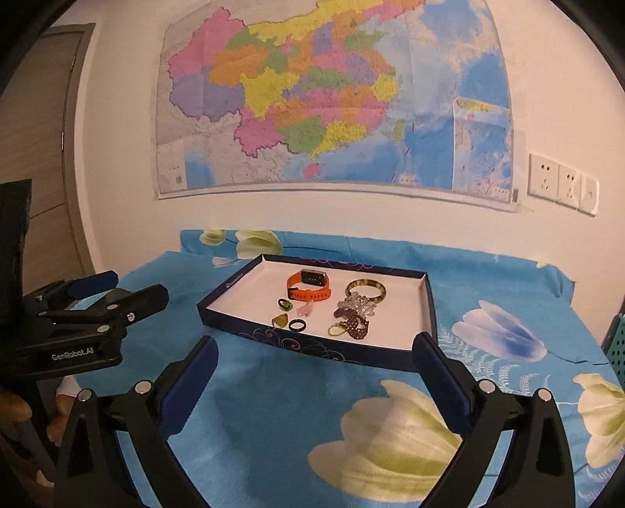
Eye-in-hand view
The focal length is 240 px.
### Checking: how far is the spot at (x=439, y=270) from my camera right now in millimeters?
423 mm

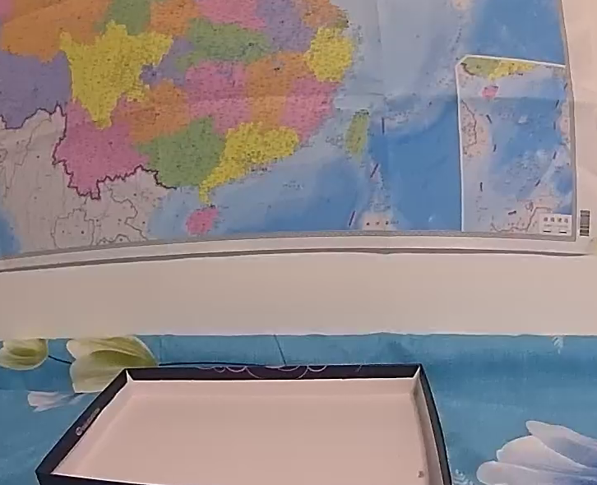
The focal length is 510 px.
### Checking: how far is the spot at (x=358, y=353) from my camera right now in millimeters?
527 mm

